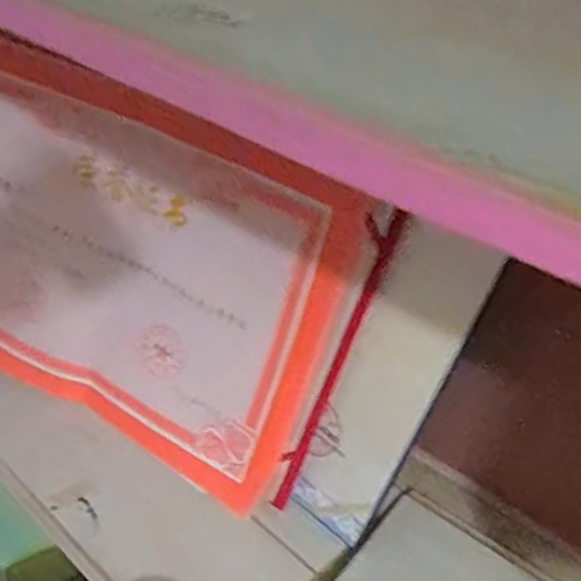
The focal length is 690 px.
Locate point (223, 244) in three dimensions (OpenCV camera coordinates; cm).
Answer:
(-4.3, -2.8, 44.6)

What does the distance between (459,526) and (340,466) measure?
95 mm

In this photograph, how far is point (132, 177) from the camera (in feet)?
1.54

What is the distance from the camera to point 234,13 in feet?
0.76

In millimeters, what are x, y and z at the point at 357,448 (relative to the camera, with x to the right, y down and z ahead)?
(44, 103, 445)

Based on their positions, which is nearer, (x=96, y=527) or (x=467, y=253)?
(x=467, y=253)

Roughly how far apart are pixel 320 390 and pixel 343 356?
0.093ft

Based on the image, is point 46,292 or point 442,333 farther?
point 46,292

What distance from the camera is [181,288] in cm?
47.1

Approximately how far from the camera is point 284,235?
42.1cm

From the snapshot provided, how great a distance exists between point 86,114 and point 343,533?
1.047ft

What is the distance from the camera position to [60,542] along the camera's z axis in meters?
0.45

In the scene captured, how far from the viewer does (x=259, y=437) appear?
45.4cm

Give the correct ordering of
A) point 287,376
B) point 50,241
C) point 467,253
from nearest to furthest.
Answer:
point 467,253 < point 287,376 < point 50,241

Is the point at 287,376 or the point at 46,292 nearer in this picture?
the point at 287,376

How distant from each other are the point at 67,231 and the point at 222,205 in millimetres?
136

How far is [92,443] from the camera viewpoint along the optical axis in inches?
18.89

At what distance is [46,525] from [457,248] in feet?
1.06

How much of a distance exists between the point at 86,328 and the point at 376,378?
22.1 centimetres

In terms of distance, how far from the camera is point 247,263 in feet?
1.45

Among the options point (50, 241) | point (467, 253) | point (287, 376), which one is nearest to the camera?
point (467, 253)

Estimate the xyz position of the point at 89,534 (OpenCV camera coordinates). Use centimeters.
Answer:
(-13.8, 16.7, 44.9)

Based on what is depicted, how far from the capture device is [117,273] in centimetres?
49.1
